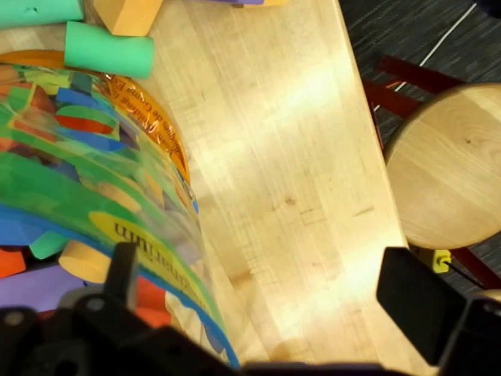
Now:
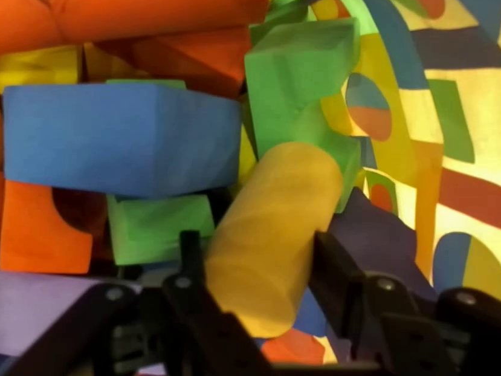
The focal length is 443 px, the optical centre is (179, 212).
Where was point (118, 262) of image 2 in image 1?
[39, 258]
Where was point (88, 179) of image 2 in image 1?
[1, 235]
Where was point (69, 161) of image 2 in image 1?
out of view
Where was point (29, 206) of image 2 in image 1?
out of view
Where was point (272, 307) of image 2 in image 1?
[98, 269]
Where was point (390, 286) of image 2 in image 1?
on the gripper
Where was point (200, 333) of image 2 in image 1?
on the gripper
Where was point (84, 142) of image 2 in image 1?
out of view
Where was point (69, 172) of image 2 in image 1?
out of view
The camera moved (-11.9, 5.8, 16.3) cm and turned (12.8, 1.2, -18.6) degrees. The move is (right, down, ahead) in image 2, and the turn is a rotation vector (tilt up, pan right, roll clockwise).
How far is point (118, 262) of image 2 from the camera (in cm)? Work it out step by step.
Same point in image 1: (39, 258)
Lens distortion: small
Without the rotation = (39, 258) rotated by (-12.8, -1.2, 18.6) degrees = (-1, 309)
Disparity in x = -1 − 118 = -119 px
Pixels from centre = -1 − 179 = -180 px
Depth = (focal length × move right − pixels from centre × move ahead) ÷ disparity = (443 × (-11.9) − (-180) × 16.3) ÷ (-119) = (-5271.7 − (-2934)) ÷ (-119) = -2337.7 ÷ (-119) = 19.6 cm
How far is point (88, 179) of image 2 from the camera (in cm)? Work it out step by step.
Same point in image 1: (1, 235)
Lens distortion: small
Without the rotation = (1, 235) rotated by (-12.8, -1.2, 18.6) degrees = (-28, 273)
Disparity in x = -28 − 88 = -116 px
Pixels from centre = -28 − 179 = -207 px
Depth = (focal length × move right − pixels from centre × move ahead) ÷ disparity = (443 × (-11.9) − (-207) × 16.3) ÷ (-116) = (-5271.7 − (-3374.1)) ÷ (-116) = -1897.6 ÷ (-116) = 16.4 cm
